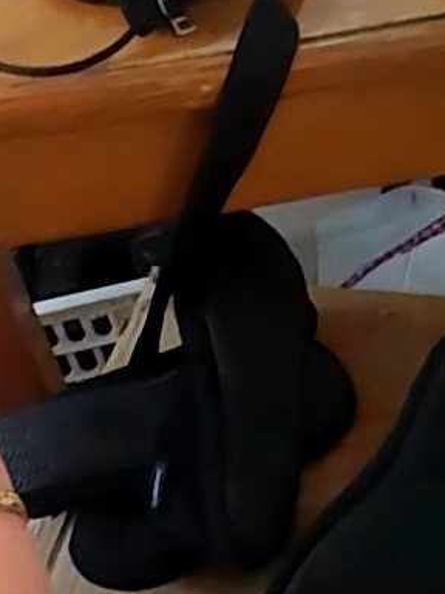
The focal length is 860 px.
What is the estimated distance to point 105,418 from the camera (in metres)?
0.567

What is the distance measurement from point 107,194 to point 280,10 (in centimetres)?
15.3

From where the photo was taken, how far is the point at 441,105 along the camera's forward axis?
0.482 metres

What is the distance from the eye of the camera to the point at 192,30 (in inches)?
18.54

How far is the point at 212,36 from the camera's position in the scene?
463 mm

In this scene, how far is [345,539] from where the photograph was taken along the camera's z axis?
512mm

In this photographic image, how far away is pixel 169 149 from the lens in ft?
1.636

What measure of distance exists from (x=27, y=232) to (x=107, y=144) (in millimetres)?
91

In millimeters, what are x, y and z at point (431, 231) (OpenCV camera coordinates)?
(247, -78, 999)

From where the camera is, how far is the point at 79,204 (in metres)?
0.536

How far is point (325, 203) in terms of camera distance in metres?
1.144

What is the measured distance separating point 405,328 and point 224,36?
0.991 ft

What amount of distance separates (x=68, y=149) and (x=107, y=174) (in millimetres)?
29

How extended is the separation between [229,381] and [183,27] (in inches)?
8.46

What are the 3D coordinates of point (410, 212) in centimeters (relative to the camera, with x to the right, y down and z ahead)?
(24.3, -11.0, 109.9)

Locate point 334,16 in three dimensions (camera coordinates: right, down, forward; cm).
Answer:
(6.2, -15.6, 46.7)

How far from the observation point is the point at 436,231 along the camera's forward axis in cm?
99.8
